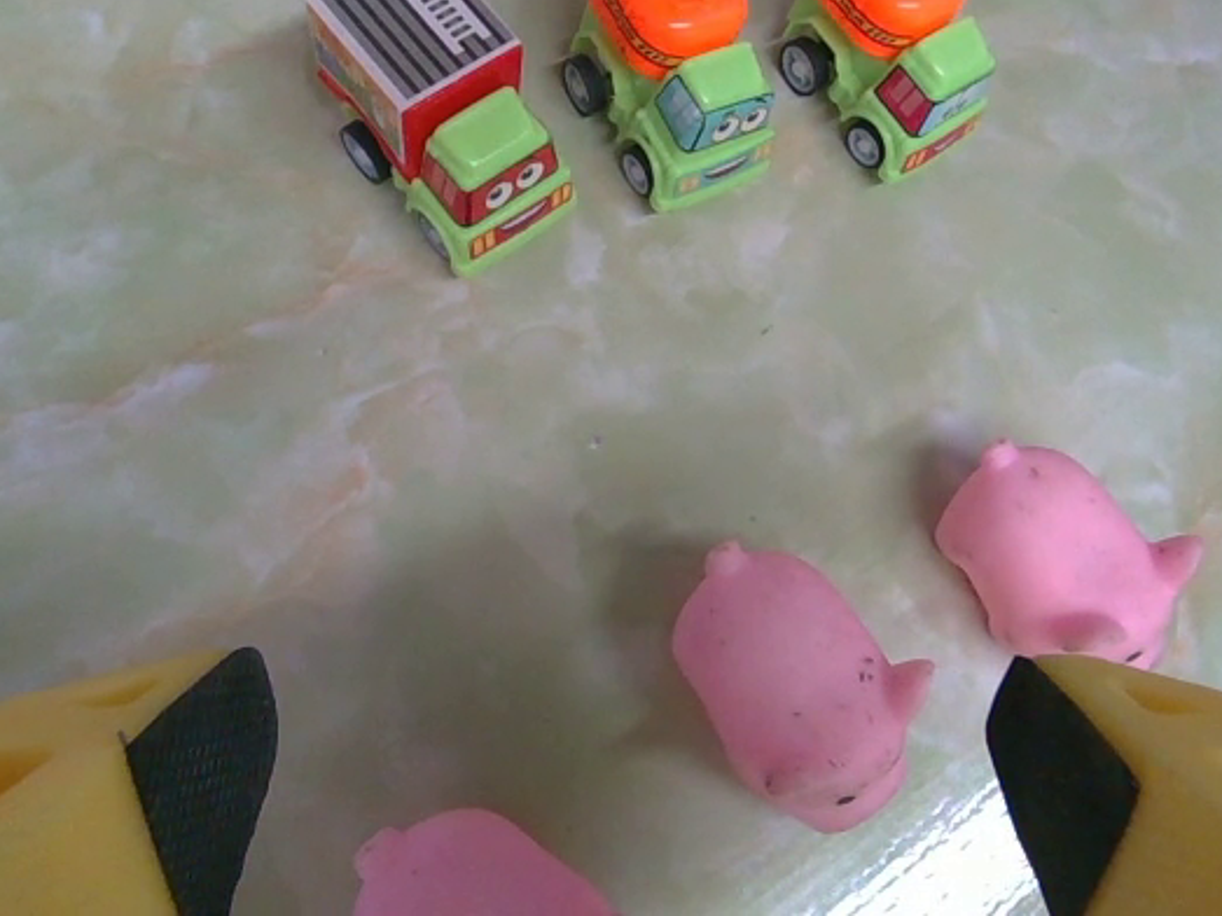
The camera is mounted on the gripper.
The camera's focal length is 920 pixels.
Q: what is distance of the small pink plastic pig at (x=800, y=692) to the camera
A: around 143 millimeters
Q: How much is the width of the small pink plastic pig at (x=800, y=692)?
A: around 43 millimeters
